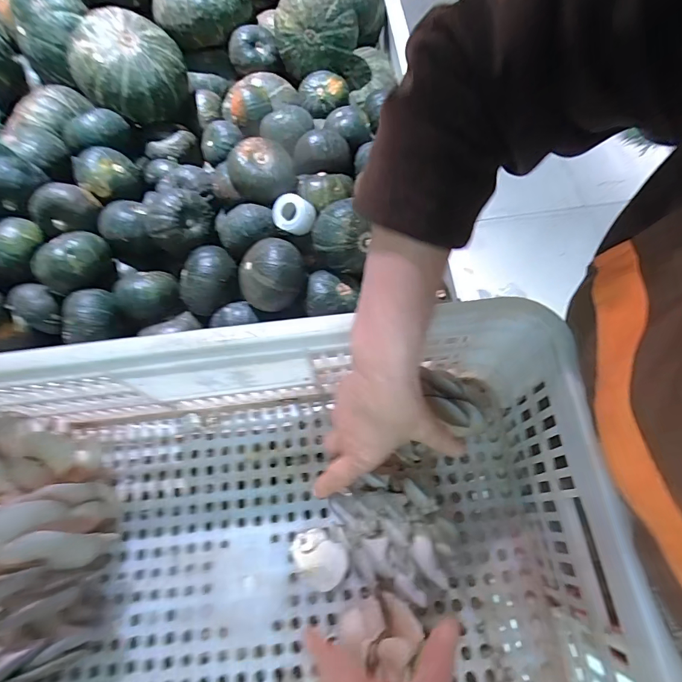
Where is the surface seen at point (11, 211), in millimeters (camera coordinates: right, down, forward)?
(-487, -191, 628)

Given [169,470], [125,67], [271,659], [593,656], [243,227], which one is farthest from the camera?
[125,67]

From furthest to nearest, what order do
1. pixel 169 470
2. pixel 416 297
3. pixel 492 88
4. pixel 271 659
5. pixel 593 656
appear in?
pixel 169 470, pixel 271 659, pixel 593 656, pixel 416 297, pixel 492 88

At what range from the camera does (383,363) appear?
0.294 meters

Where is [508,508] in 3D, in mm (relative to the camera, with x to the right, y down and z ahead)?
(177, 176, 425)

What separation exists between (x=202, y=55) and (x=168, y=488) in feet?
2.816

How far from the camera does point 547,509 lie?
364mm

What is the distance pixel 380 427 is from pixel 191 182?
523 millimetres

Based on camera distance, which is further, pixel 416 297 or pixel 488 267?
pixel 488 267

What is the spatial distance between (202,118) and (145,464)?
0.663m

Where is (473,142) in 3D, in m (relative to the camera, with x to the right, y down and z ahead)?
(0.079, -0.118, 0.240)

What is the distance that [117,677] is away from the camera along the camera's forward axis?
39.5 cm

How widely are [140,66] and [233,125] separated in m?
0.183

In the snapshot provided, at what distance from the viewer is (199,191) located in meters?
0.646

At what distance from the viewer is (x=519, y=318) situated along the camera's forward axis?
32.8cm

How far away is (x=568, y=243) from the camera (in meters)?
0.563

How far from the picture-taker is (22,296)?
58.9cm

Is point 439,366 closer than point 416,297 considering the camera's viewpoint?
No

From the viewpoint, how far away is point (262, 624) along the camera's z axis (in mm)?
403

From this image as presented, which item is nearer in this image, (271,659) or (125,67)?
(271,659)

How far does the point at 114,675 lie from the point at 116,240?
524mm

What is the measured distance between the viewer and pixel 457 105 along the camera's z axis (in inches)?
9.28

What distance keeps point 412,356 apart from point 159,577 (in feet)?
1.176
